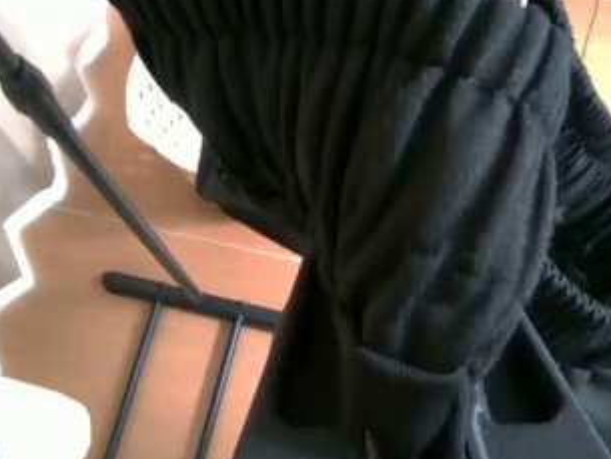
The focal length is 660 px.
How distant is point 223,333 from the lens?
4.200ft

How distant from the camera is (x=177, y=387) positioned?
49.16 inches

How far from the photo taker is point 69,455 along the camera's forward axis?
32.91 inches

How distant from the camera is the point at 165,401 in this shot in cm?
124.1

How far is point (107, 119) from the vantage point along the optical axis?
1.454 meters

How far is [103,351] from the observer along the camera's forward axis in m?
1.279

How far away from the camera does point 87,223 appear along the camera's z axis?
1.374 m

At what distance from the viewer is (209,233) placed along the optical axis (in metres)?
1.358

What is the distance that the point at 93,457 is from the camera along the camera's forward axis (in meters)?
1.214
